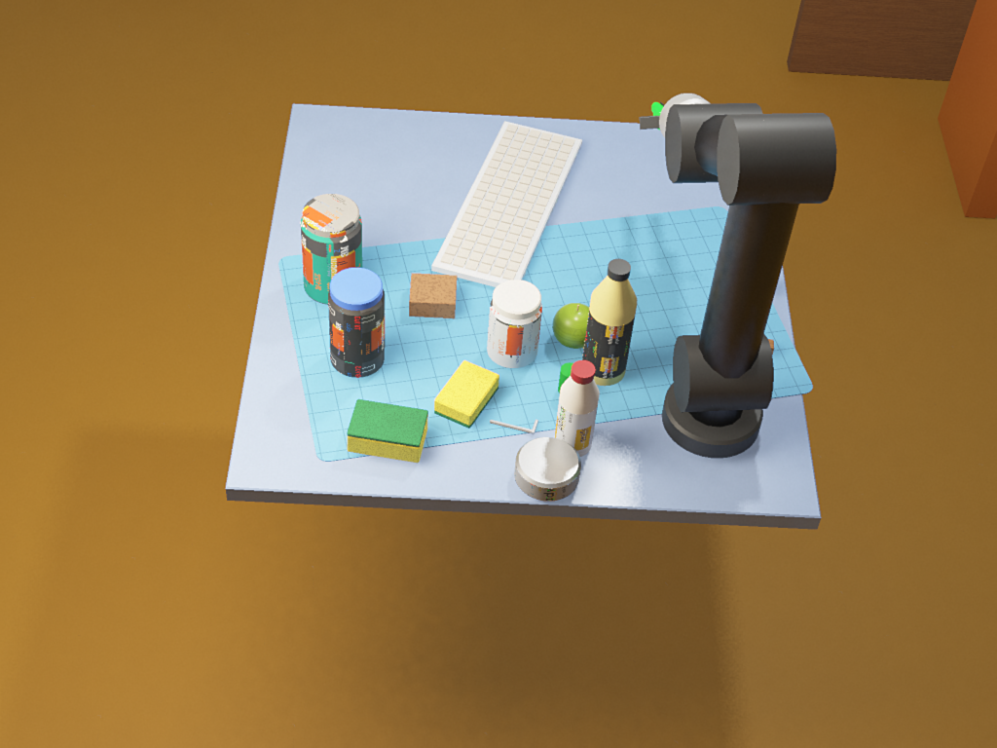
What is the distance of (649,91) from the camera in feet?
12.53

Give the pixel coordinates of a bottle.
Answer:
(610,324)

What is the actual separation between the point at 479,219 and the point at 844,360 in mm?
1195

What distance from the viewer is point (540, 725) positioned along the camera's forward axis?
8.587 ft

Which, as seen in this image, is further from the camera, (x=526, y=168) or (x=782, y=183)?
(x=526, y=168)

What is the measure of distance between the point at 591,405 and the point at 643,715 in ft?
2.84

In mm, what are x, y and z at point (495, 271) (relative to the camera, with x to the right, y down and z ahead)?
(-5, -149, 2251)

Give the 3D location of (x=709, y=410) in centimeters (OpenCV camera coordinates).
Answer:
(27.3, 4.7, 201.1)

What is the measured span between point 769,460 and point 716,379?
0.16 m

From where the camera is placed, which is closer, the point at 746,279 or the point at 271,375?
the point at 746,279

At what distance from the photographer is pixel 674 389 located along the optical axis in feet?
6.78

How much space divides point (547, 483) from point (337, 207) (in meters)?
0.49

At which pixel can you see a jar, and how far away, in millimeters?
(356,322), 2033 millimeters

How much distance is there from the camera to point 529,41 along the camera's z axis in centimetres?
392.9

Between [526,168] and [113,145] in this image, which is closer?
[526,168]

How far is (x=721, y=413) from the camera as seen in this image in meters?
2.03

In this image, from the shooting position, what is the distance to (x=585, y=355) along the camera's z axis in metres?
2.12

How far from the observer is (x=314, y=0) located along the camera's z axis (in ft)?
13.11

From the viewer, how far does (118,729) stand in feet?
8.42
